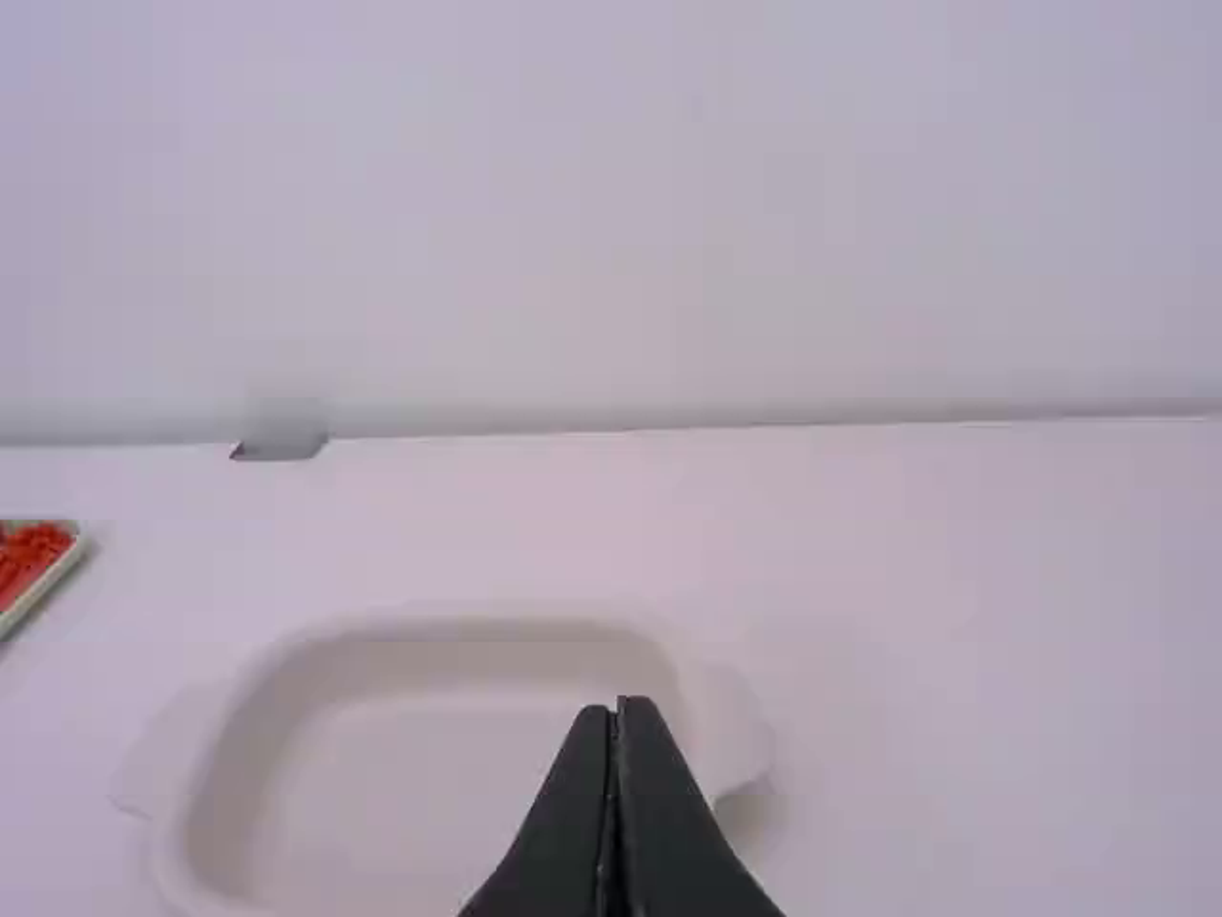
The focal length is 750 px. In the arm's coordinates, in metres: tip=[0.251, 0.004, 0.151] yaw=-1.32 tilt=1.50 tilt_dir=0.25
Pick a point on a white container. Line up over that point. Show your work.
White container: pixel (358, 778)
Spot straight below the gripper: below the picture
Offset right in the picture ~ -0.112 m
Offset up in the picture ~ 0.141 m
Picture right, in the arm's axes = (cos(yaw), sin(yaw)) = (cos(-1.32), sin(-1.32)) = (0.248, -0.969)
Picture up, in the arm's axes = (-sin(yaw), cos(yaw)) = (0.969, 0.248)
Move = offset right * picture right + offset up * picture up = -0.112 * (0.248, -0.969) + 0.141 * (0.969, 0.248) = (0.109, 0.143) m
Target = tip + move = (0.251, 0.004) + (0.109, 0.143) = (0.360, 0.147) m
Distance to move = sqrt(0.109**2 + 0.143**2) = 0.180 m
Already lined up (within 0.02 m)? 0.180 >= 0.02, so no
